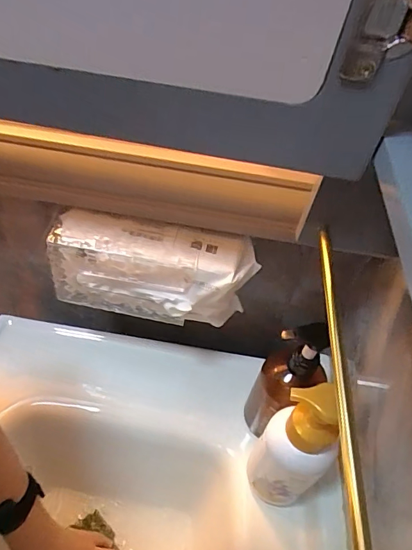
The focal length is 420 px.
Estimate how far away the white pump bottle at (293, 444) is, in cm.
43.3
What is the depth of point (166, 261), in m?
0.477
